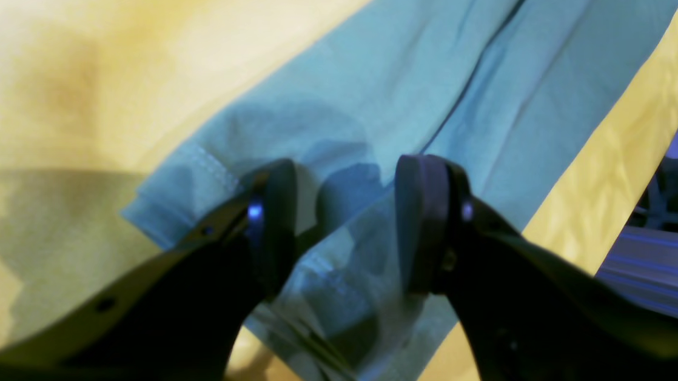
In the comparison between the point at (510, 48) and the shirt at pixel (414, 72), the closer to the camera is the shirt at pixel (414, 72).
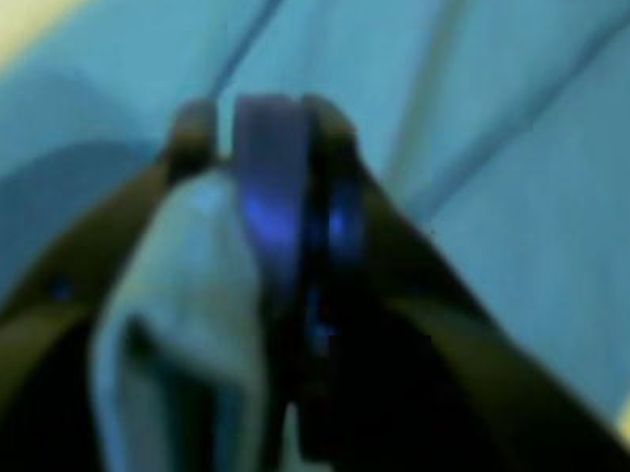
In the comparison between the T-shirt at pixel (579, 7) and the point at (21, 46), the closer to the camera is the point at (21, 46).
